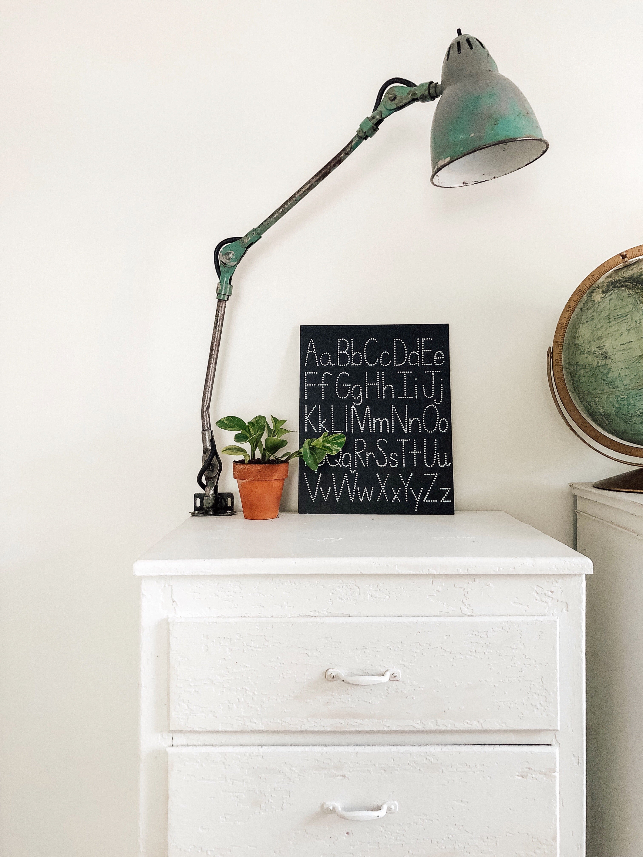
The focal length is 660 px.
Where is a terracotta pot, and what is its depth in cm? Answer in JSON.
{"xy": [260, 488], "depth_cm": 97.8}
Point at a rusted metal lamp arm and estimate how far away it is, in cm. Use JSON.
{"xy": [239, 249], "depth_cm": 104.4}
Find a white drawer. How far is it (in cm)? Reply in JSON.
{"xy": [352, 648], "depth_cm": 75.5}
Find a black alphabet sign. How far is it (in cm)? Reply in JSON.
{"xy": [378, 418], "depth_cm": 106.7}
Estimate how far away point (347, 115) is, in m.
1.09
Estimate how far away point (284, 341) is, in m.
1.10
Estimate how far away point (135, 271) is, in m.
1.10
